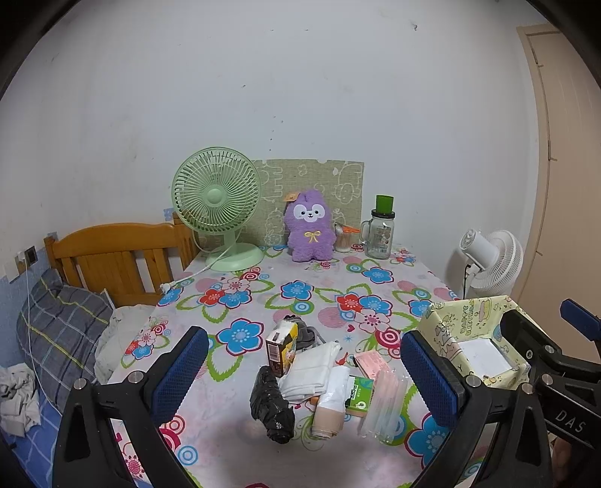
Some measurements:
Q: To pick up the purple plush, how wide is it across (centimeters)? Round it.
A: 13 cm
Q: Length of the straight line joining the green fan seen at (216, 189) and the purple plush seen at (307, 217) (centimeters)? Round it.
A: 28 cm
